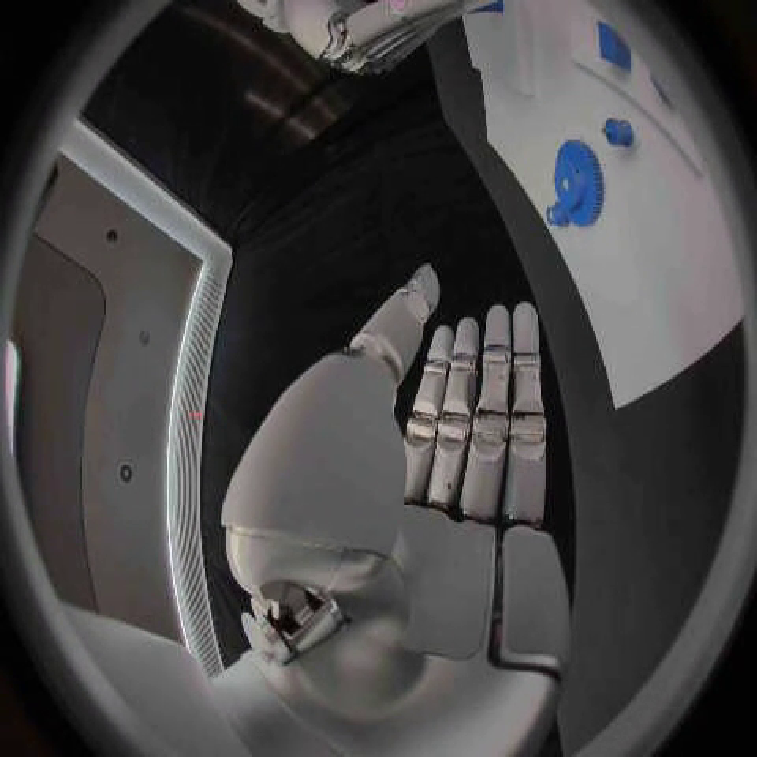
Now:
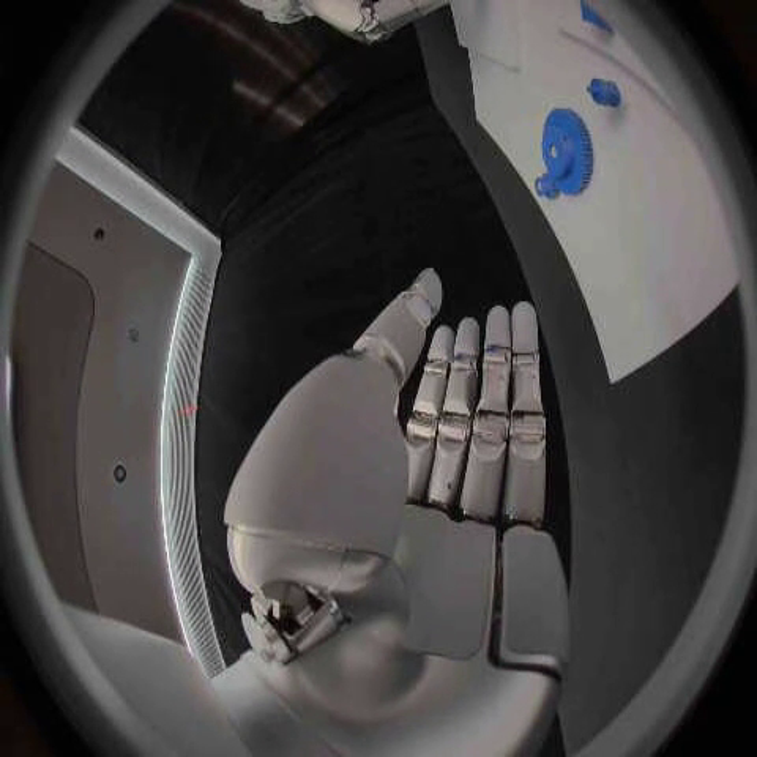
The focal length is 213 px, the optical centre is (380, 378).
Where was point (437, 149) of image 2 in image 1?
[447, 164]
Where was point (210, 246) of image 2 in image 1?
[222, 254]
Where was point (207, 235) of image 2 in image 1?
[219, 243]
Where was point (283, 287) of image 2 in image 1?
[293, 298]
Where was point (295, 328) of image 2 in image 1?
[305, 339]
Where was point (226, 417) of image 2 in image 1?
[234, 423]
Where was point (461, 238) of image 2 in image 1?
[470, 255]
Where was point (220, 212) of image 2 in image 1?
[231, 220]
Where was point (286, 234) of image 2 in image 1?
[297, 245]
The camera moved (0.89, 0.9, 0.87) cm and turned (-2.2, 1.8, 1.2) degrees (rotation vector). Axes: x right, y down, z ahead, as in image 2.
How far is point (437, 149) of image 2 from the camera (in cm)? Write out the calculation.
In image 1: (447, 164)
Lens distortion: too large to triangulate
Estimated depth ≈ 70.7 cm
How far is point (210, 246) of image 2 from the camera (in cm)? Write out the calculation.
In image 1: (222, 254)
Lens distortion: too large to triangulate
Estimated depth ≈ 119.6 cm
